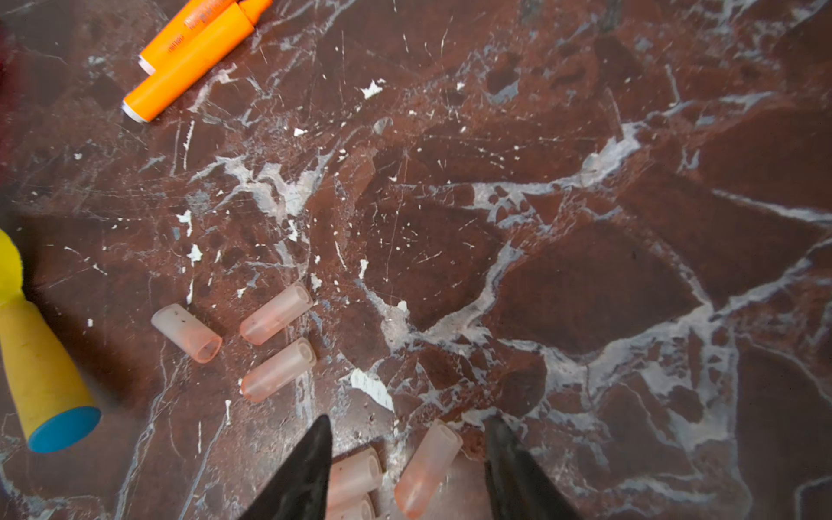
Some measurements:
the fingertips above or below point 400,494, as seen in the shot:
above
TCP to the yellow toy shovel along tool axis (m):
0.037
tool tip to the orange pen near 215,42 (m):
0.239
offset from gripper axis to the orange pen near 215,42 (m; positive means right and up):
(-0.119, 0.121)
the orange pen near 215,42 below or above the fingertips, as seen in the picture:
above
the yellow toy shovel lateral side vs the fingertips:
left
